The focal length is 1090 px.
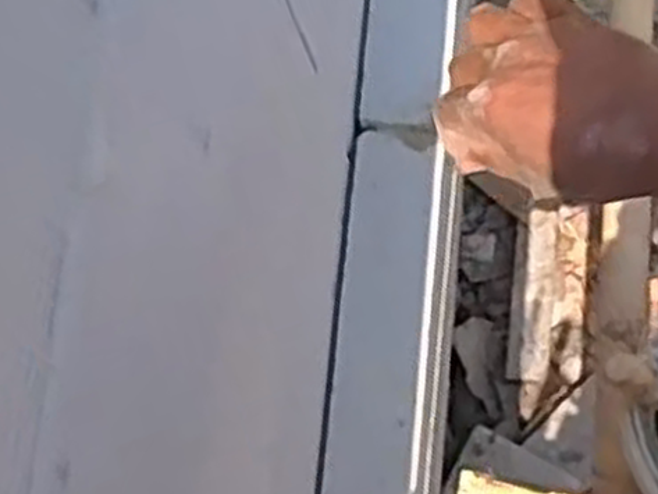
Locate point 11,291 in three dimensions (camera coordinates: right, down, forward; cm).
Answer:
(-7.5, 1.0, 27.8)

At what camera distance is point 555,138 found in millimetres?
444

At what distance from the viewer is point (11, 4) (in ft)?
0.862

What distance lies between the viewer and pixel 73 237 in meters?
0.315

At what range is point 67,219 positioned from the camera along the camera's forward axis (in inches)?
12.19

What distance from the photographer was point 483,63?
1.602ft

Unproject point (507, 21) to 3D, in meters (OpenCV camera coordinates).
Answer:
(0.082, -0.104, 0.492)

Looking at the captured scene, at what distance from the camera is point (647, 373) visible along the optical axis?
3.298 ft

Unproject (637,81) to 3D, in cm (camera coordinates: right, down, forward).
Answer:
(12.3, -6.6, 42.3)

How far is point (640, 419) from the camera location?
1.041m

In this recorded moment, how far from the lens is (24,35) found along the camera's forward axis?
0.891ft

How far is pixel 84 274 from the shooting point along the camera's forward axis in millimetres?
323
